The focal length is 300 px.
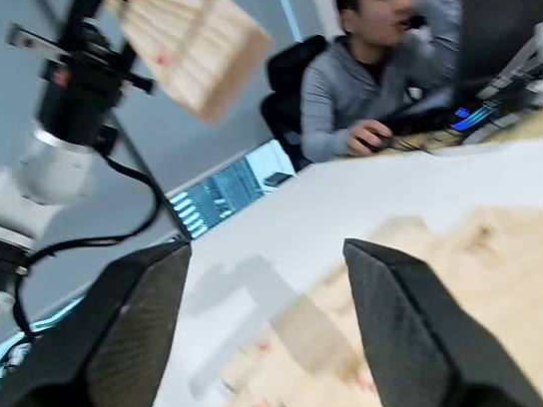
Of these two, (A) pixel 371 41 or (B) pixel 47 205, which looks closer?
(B) pixel 47 205

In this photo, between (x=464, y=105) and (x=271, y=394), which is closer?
(x=271, y=394)

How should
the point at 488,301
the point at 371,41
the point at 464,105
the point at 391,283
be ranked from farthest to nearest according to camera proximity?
the point at 371,41
the point at 464,105
the point at 488,301
the point at 391,283

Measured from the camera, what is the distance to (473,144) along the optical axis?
1.552 ft

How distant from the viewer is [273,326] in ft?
0.849

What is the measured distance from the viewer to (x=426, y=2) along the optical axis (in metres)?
0.859

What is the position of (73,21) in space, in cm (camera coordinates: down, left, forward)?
(-13.1, 14.3, 22.6)

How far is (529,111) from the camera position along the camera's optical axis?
1.589ft

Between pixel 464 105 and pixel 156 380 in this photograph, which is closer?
pixel 156 380

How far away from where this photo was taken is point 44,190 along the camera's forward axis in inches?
10.21

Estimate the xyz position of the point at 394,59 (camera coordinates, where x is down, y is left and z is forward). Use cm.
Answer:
(-44.9, -38.6, 99.6)

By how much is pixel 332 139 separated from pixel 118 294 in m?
0.818

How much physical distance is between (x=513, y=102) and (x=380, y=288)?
55.6 centimetres

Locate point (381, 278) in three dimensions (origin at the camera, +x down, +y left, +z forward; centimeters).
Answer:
(1.8, -2.7, 7.3)

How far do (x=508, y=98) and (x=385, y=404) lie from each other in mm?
570

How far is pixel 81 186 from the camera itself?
0.892 ft

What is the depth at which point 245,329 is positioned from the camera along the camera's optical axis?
12.07 inches

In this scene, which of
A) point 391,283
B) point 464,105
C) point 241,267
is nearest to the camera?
point 391,283

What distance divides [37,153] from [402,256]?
0.949 feet

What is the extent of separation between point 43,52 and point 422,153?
0.524 m

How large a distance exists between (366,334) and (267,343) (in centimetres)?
18.7

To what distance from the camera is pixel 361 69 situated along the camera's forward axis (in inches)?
38.85

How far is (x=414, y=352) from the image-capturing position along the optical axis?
5.9 centimetres
